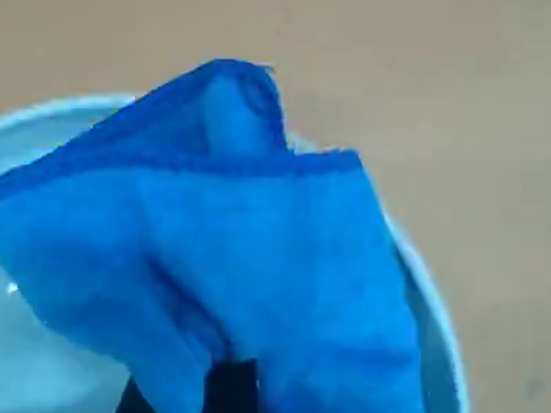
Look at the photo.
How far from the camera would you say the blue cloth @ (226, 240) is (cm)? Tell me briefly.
Depth: 12.9 cm.
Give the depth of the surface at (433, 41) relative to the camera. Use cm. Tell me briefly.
It's 21.1 cm away.
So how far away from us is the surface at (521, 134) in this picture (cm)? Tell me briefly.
Maybe 21.5 cm.
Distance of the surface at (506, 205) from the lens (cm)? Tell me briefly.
Maybe 21.0 cm.
